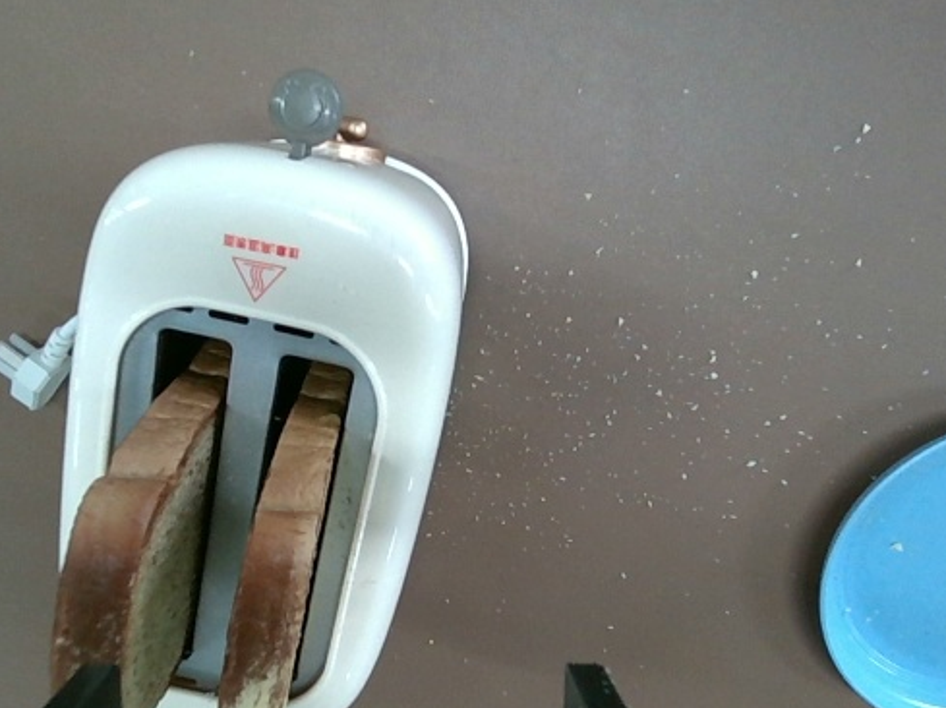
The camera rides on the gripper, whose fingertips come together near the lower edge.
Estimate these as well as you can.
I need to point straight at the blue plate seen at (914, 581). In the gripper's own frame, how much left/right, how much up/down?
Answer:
30.3 centimeters to the right, 6.5 centimeters down
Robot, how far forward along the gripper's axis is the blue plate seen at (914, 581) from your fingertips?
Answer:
24.9 centimeters
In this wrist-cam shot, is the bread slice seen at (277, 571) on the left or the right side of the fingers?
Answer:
left
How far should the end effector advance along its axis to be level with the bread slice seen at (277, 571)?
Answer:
3.2 centimeters
